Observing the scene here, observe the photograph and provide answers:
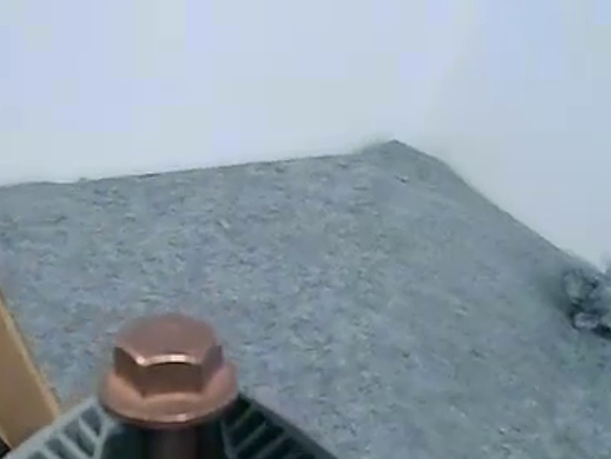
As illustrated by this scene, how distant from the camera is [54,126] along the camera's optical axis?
1.411ft

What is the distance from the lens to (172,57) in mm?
452

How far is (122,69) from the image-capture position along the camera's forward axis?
1.428 feet

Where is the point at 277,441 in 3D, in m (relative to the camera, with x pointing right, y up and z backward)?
(-0.004, -0.031, -0.107)

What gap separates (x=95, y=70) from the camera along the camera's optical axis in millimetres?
425

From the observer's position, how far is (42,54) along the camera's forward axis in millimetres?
398

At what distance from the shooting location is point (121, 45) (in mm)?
425

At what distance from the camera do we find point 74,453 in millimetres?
100

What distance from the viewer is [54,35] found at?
39.7 centimetres

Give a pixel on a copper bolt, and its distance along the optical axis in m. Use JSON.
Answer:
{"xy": [171, 391], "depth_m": 0.112}
